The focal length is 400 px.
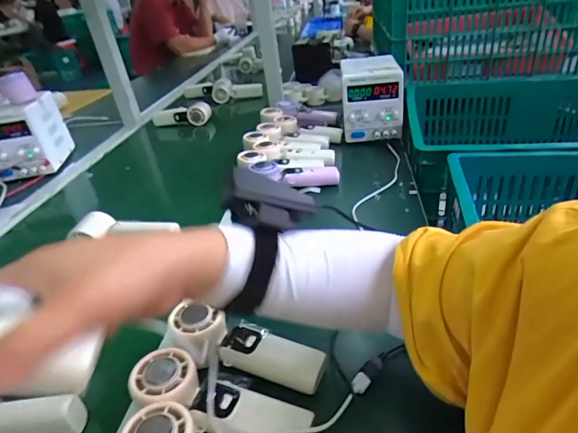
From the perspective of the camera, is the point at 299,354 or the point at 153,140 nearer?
the point at 299,354

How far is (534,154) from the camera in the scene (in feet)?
2.084

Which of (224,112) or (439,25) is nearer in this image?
(439,25)

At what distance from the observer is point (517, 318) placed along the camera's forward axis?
0.212 meters

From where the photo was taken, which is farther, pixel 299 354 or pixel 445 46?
pixel 445 46

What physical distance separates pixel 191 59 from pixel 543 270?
2524 millimetres

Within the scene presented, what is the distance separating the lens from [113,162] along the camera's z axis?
51.42 inches

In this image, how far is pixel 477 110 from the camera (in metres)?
1.006

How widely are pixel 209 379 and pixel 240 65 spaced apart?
159.8cm

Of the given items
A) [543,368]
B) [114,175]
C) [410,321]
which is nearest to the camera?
[543,368]

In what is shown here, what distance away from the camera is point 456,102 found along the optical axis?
1.031m

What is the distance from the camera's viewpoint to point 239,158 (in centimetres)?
75.5

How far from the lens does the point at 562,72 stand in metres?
0.980

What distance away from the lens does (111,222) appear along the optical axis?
0.651 m

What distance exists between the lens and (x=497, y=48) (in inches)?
39.53

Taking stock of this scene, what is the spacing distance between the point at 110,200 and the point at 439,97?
107.4 cm

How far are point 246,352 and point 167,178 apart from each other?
1.011 meters

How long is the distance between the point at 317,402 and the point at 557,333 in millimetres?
232

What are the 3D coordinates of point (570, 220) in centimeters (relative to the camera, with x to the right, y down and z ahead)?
(15.4, 0.2, 20.6)

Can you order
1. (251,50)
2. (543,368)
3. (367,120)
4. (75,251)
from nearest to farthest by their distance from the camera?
(543,368), (75,251), (367,120), (251,50)

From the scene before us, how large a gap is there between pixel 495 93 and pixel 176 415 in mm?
1009

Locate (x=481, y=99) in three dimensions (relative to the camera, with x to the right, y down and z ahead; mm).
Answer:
(493, -301, 985)

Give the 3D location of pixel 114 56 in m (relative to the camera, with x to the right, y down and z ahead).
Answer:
(-0.476, -0.438, 1.132)
